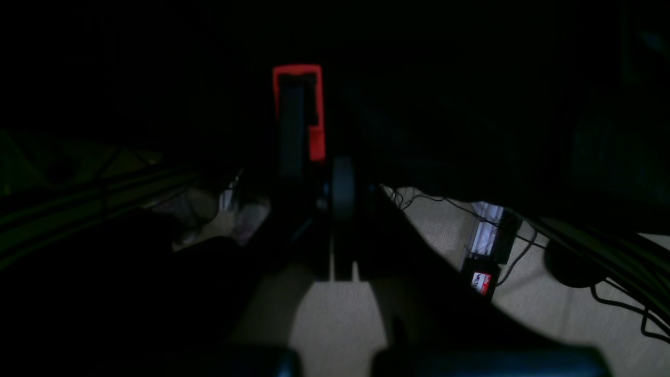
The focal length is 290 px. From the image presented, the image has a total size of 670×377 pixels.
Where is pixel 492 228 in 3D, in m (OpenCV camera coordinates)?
(0.484, 0.123, 0.876)

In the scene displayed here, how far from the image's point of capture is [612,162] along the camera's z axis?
6.30 inches

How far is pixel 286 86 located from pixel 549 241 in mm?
1115

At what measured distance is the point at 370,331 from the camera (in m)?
1.09

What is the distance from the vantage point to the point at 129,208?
0.51 m

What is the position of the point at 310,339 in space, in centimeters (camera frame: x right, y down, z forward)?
(-9.4, 58.3, 110.9)

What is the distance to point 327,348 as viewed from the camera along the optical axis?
3.652ft

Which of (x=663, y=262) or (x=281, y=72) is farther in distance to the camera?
(x=663, y=262)

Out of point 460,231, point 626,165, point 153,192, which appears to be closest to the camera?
point 626,165

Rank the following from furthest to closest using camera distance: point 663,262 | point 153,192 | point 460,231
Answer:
point 460,231 → point 153,192 → point 663,262

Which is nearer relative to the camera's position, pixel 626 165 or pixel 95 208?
pixel 626 165

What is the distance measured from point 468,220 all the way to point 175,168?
853 millimetres

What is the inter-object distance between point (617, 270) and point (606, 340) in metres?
0.92

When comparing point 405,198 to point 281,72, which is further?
point 405,198

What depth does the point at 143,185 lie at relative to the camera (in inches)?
21.14

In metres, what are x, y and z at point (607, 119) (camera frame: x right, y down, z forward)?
(0.152, -0.038, 0.157)

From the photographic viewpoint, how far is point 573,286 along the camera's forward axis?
37.12 inches

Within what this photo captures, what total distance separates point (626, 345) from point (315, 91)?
1.50 meters

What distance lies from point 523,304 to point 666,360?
1.913ft

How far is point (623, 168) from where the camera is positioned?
16.0 cm

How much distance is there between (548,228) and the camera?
0.57 metres

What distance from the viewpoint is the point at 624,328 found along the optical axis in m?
1.00

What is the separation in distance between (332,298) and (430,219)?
0.46 metres
